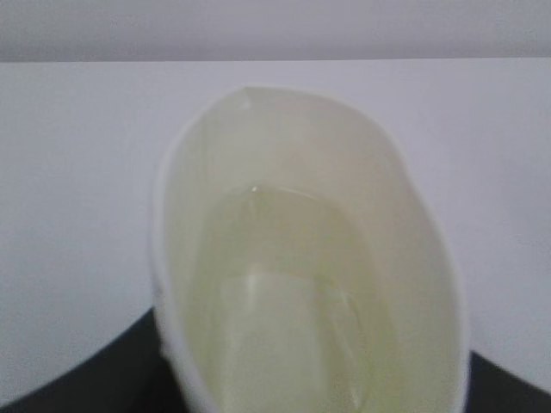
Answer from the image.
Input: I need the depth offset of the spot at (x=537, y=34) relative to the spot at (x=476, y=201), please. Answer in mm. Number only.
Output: 173
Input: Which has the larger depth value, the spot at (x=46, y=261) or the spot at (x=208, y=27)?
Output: spot at (x=208, y=27)
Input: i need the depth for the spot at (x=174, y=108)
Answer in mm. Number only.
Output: 294
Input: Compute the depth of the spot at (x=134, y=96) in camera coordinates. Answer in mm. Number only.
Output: 303
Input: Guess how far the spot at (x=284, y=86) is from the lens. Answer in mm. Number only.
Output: 316
